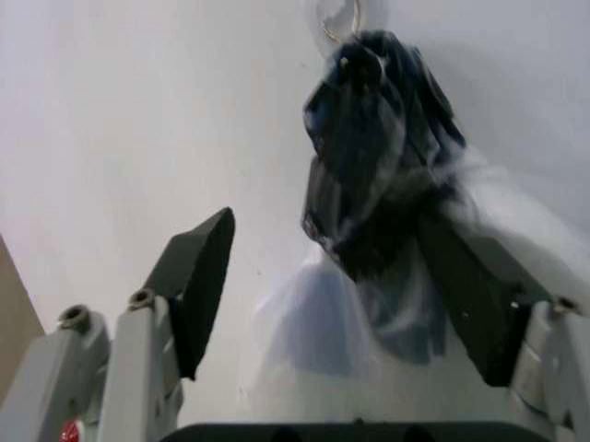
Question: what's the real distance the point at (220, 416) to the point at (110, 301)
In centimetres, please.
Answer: 20.9 cm.

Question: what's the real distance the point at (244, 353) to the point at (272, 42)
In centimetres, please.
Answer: 20.1 cm.

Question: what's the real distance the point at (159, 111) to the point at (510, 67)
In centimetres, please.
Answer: 24.8 cm.

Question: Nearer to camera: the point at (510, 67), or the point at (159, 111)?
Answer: The point at (510, 67).

